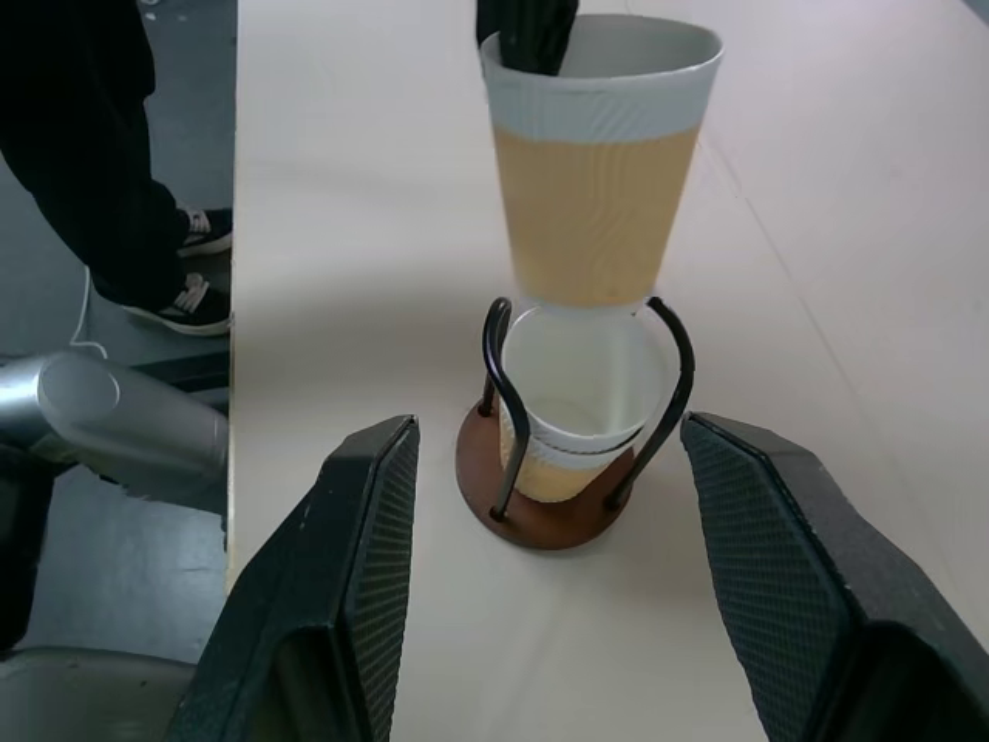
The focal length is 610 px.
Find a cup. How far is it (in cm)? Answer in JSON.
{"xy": [595, 139], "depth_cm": 15.3}
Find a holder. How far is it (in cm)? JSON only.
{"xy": [564, 524], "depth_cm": 32.9}
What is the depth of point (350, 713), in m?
0.064
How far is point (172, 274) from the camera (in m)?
1.132
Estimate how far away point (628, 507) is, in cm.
34.5
